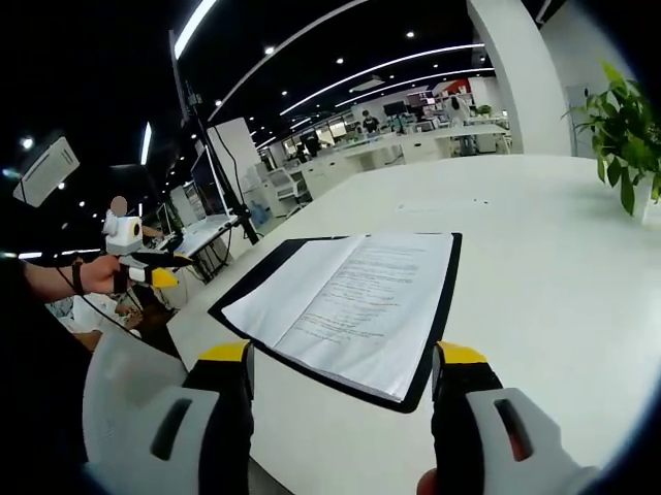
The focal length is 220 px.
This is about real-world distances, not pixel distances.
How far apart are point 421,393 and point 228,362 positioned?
170 mm

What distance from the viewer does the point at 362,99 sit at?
515.6cm

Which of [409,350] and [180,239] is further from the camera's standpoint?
[180,239]

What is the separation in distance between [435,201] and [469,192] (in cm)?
10.6

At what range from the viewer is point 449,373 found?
0.099 m

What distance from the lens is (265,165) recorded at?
363.2 cm

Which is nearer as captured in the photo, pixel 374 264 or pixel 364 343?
pixel 364 343

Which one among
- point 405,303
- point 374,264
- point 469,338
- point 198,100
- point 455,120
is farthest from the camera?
point 455,120

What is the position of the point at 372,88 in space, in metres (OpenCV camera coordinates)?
(0.970, -4.780, 4.974)

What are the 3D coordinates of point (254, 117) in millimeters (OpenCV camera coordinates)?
(-2174, -3505, 4548)

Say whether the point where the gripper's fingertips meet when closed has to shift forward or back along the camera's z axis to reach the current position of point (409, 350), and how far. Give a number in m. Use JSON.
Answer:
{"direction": "forward", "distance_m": 0.077}

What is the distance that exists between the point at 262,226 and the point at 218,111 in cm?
270.8

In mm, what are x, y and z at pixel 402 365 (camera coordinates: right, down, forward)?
(63, 112, 190)

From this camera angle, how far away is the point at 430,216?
1.515 feet

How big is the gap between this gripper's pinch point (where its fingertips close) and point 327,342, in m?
0.137

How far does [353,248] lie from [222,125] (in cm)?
506.8

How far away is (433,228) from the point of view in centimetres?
41.3

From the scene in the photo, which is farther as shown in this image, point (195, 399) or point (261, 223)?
point (261, 223)

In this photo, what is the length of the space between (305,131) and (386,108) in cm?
228.3

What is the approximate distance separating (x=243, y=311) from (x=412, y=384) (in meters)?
0.331

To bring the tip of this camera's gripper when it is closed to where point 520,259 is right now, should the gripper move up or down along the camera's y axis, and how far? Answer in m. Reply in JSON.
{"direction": "up", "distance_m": 0.052}

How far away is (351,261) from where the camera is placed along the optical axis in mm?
398

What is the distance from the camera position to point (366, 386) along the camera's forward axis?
18.1 centimetres

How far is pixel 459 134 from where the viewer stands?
1779mm

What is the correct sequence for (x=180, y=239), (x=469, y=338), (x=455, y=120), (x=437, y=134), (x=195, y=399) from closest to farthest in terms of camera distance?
1. (x=195, y=399)
2. (x=469, y=338)
3. (x=180, y=239)
4. (x=437, y=134)
5. (x=455, y=120)

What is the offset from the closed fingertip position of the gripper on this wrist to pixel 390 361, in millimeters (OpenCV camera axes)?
(48, 48, 71)

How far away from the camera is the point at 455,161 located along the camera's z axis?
2.649ft
